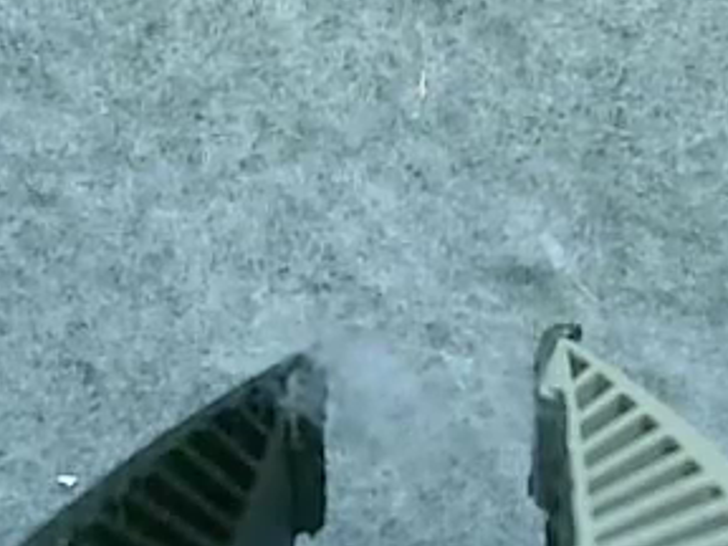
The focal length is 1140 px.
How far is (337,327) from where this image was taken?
6.41 inches

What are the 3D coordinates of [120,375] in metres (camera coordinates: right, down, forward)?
(-0.035, 0.015, 0.167)

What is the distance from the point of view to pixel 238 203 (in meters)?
0.17

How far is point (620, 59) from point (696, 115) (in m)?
0.01

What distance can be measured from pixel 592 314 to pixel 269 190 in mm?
50

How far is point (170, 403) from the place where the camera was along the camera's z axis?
0.542ft

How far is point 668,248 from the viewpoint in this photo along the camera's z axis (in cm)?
15.8

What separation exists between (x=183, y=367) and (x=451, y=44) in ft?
0.20

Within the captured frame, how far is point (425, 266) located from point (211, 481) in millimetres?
59

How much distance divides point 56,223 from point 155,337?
0.02 metres

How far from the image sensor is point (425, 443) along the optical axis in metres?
0.16

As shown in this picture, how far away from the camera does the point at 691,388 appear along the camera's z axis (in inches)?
6.10

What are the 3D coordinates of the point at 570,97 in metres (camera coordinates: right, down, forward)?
(0.030, -0.025, 0.162)

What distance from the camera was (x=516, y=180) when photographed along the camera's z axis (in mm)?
162

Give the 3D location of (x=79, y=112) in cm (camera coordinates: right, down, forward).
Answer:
(-4.3, -2.5, 17.5)

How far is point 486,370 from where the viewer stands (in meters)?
0.16

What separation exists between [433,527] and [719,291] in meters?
0.05

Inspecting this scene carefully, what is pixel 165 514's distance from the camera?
0.348 feet
